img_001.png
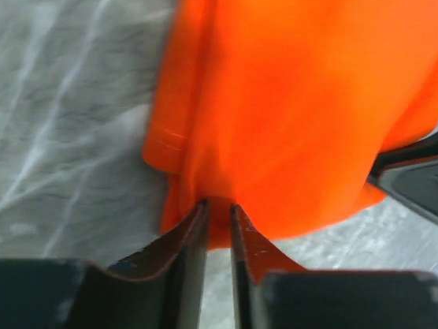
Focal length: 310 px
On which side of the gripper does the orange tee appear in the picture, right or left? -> Right.
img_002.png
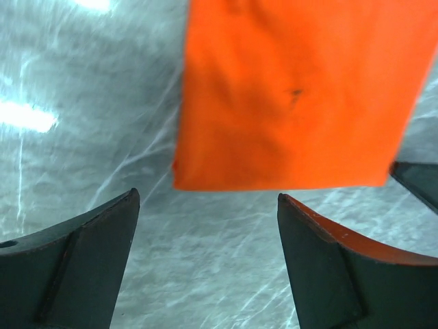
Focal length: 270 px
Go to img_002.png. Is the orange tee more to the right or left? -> Right.
